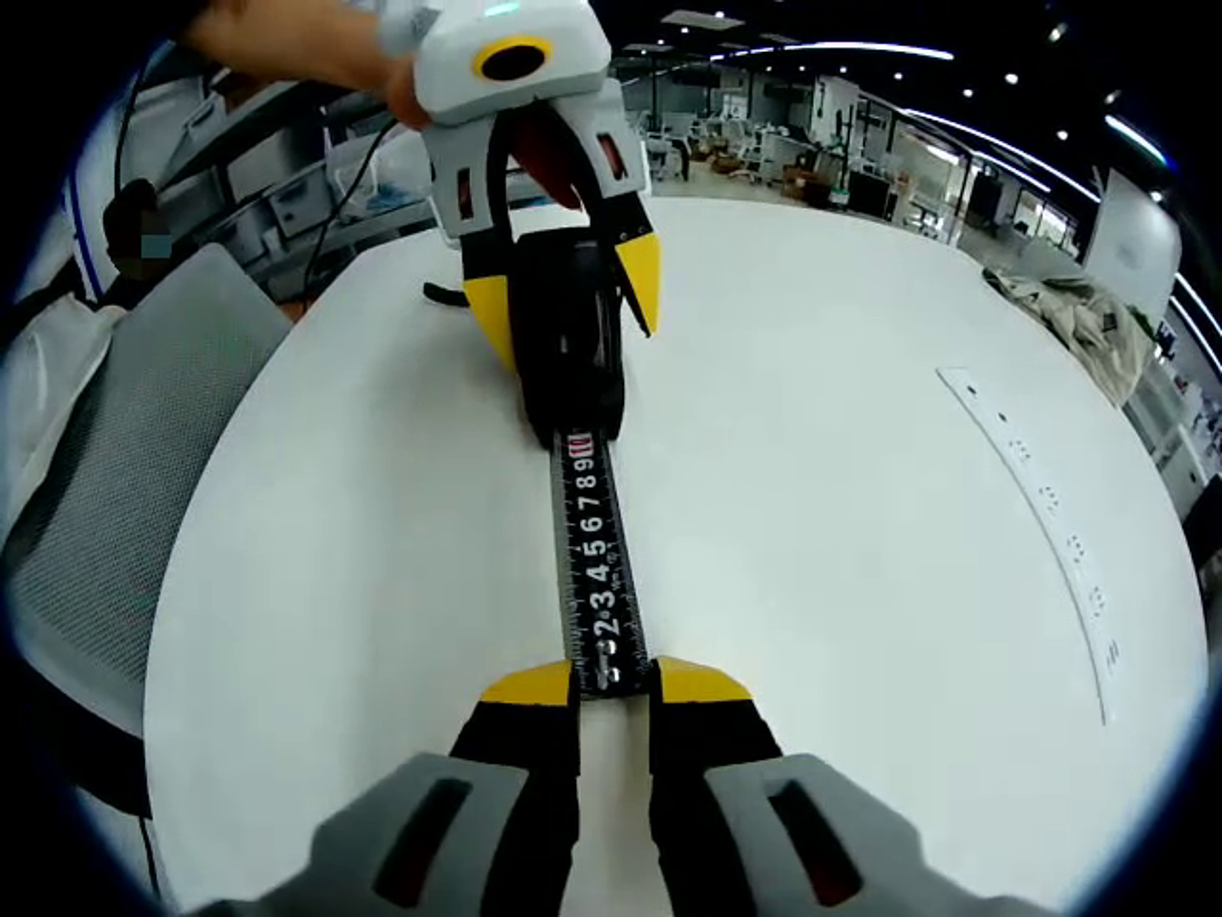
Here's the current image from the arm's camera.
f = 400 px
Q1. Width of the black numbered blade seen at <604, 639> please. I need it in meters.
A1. 0.023 m.

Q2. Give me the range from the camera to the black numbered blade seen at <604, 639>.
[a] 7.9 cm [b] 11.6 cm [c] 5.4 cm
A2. b

